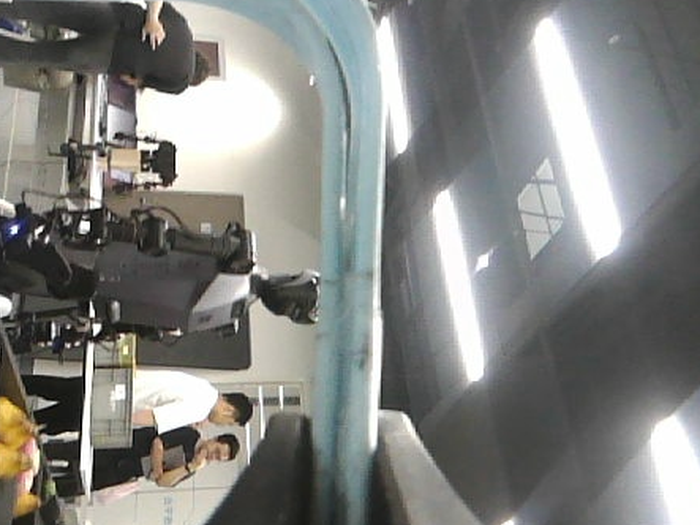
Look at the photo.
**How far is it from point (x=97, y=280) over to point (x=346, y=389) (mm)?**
They're about 2510 millimetres apart.

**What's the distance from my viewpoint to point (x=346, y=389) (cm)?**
It's 10 centimetres away.

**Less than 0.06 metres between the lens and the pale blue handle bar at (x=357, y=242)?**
nope

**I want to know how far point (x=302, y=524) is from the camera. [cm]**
I'd estimate 10 centimetres.

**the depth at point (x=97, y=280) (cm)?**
Approximately 247 centimetres.

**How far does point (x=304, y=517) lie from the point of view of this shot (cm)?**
It's roughly 10 centimetres from the lens.

